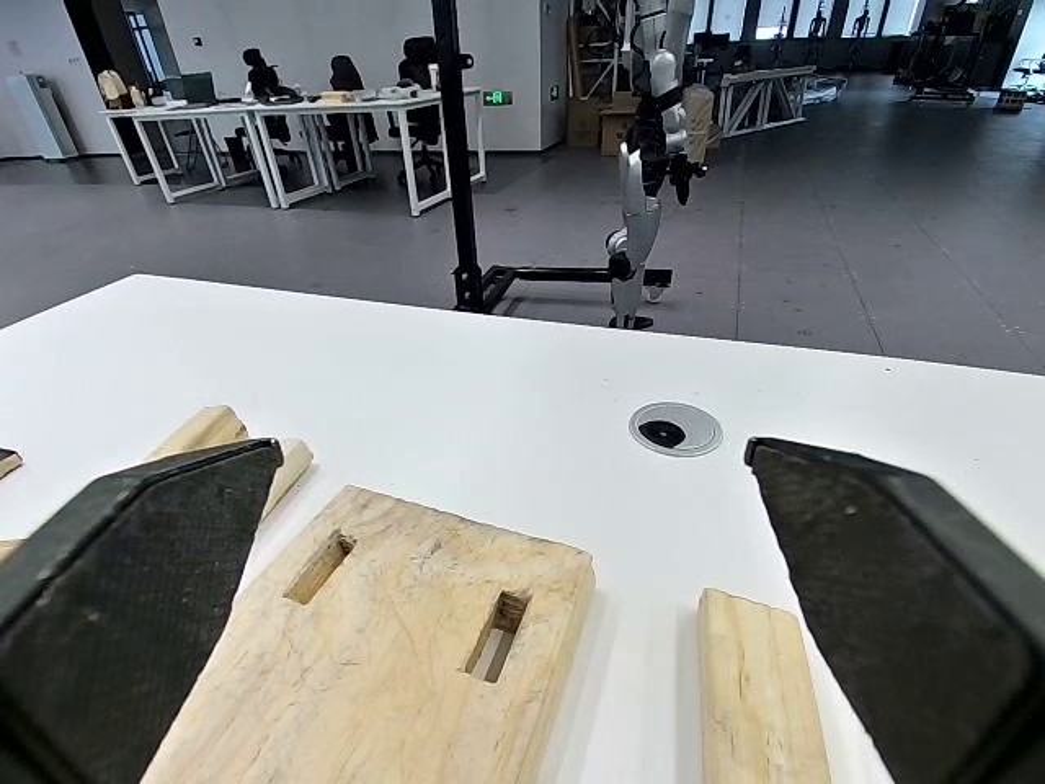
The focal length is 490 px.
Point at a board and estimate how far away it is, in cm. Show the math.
Pixel: (763, 735)
Endpoints: (700, 689), (810, 685)
Apparent size = sqrt((810 - 700)**2 + (689 - 685)**2) = 110 px
Actual size ~ 3.7 cm
Depth = focal length * actual size / apparent size = 490 * 3.7 / 110 = 16.5 cm
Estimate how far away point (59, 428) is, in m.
0.372
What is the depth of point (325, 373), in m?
0.415
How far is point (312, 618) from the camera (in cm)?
20.3
